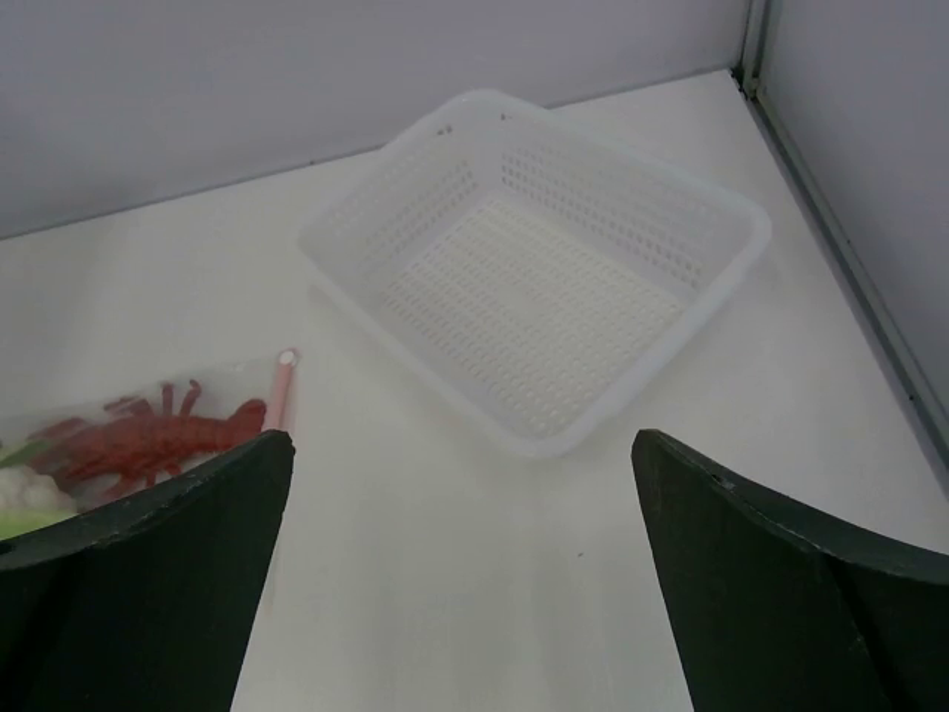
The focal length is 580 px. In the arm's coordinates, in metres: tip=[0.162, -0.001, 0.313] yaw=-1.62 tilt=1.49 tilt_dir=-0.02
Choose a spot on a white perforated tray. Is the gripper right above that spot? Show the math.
White perforated tray: pixel (536, 263)
Where the gripper would land: (569, 640)
Offset right in the image ≈ -0.002 m
Offset up in the image ≈ 0.339 m
Image right, in the arm's axes = (cos(yaw), sin(yaw)) = (cos(-1.62), sin(-1.62)) = (-0.049, -0.999)
Image up, in the arm's axes = (-sin(yaw), cos(yaw)) = (0.999, -0.049)
Move = offset right · image right + offset up · image up = -0.002 · (-0.049, -0.999) + 0.339 · (0.999, -0.049) = (0.339, -0.015) m
Goal = tip + move = (0.162, -0.001) + (0.339, -0.015) = (0.501, -0.016) m
Length of the move = √(0.339² + (-0.015)²) = 0.339 m
Lined up (within 0.02 m)? 0.339 ≥ 0.02, so no
